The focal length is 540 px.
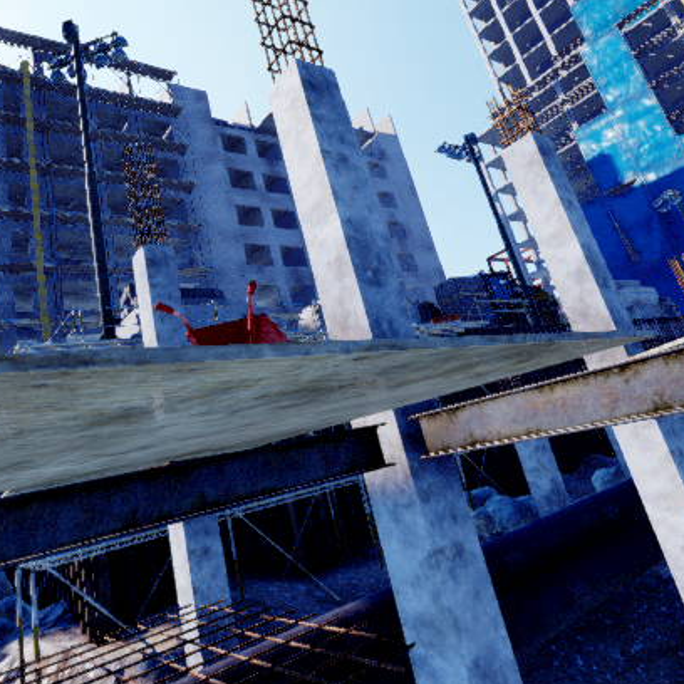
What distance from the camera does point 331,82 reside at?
20.1 feet

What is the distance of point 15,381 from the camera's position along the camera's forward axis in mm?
621

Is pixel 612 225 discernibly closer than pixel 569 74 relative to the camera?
Yes

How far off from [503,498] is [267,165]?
43591 mm

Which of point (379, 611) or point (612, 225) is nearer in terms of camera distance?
point (379, 611)

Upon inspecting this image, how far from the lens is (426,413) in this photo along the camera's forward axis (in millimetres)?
5022

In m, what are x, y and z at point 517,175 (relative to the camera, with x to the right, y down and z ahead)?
(2.96, -2.93, 9.45)

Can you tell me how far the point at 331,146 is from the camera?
5.74 meters

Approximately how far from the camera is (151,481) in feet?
12.4

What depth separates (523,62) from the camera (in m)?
70.7

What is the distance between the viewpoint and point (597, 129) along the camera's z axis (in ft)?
195

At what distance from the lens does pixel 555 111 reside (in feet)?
210

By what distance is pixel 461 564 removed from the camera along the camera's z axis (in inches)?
200

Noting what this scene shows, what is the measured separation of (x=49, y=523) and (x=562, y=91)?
72861 millimetres

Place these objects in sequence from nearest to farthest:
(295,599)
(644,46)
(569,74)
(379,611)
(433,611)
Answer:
(433,611) → (379,611) → (295,599) → (644,46) → (569,74)

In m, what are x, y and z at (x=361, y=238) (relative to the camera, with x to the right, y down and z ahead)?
(0.17, -1.10, 5.58)

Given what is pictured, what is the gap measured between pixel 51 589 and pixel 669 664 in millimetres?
13451

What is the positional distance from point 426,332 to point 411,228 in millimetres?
45992

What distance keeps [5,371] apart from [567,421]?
4229 millimetres

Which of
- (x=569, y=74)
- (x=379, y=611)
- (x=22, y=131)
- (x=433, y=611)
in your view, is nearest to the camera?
(x=433, y=611)

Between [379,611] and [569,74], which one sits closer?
[379,611]

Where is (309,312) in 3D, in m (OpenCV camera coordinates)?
(-1.25, -1.11, 18.96)

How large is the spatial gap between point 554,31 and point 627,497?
7786 cm
